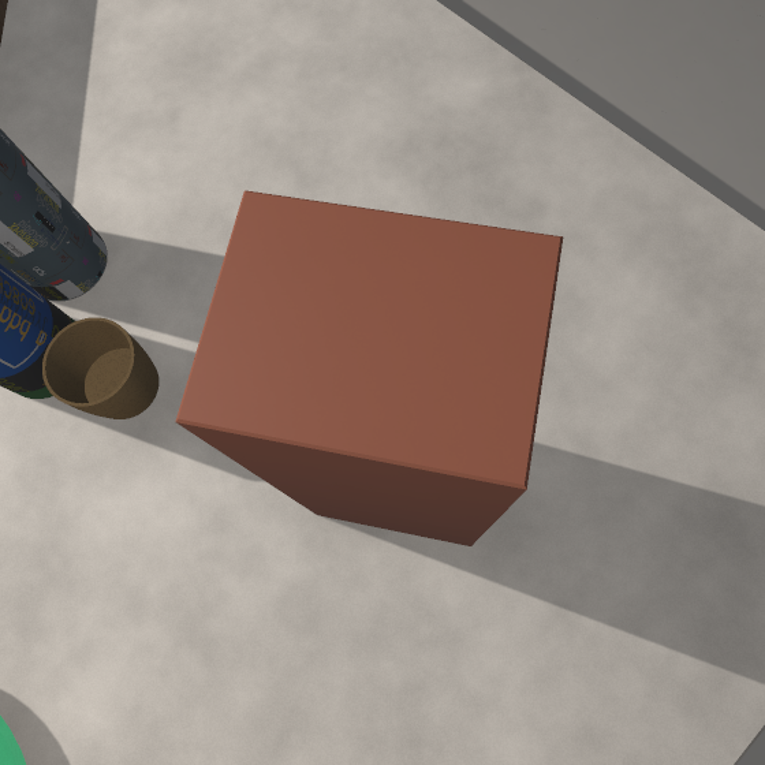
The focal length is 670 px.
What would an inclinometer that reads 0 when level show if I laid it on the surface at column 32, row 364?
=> Approximately 90°.
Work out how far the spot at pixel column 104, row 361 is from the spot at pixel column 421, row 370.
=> Approximately 28.9 cm.
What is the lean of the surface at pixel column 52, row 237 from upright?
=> Approximately 0°.
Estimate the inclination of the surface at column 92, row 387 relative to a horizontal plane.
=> Approximately 2°.
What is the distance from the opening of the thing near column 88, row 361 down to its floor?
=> Approximately 3.7 cm.
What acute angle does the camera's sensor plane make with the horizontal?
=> Approximately 17°.
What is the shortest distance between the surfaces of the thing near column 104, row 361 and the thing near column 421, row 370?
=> Approximately 10.5 cm.
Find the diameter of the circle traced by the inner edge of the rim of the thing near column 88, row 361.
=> Approximately 4.6 cm.
